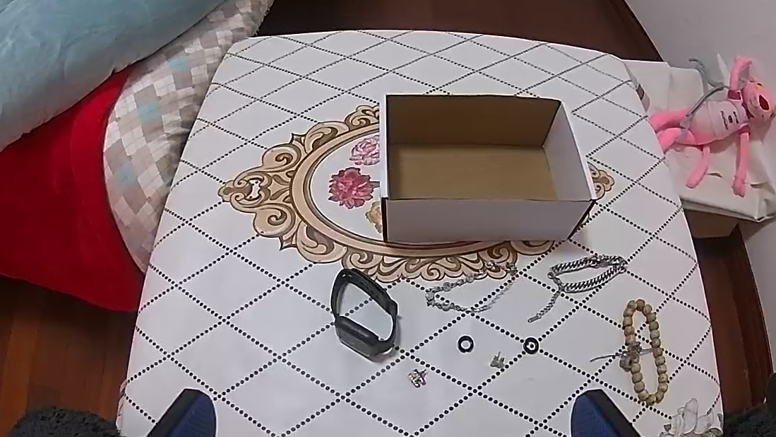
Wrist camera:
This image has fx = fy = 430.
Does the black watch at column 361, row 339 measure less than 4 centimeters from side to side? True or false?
False
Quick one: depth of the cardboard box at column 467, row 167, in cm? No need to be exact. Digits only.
41
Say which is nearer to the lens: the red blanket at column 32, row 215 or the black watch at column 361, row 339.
black watch
